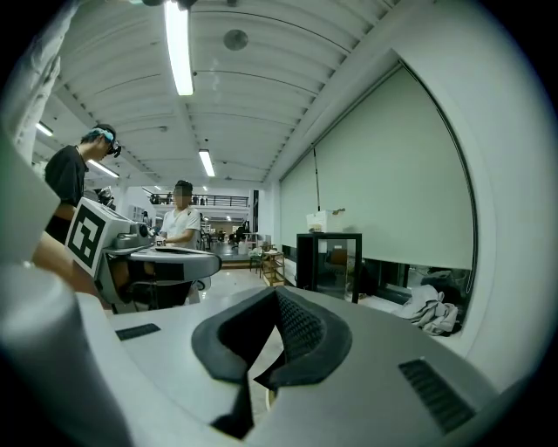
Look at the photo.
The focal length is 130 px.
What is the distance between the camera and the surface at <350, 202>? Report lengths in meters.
1.409 meters
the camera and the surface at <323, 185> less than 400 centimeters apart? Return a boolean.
true
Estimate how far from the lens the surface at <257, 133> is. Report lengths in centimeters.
221.5 centimeters
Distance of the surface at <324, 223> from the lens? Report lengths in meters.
1.193 meters
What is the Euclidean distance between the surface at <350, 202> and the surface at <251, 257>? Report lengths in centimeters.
293.3 centimeters
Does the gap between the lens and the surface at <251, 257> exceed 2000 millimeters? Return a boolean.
true
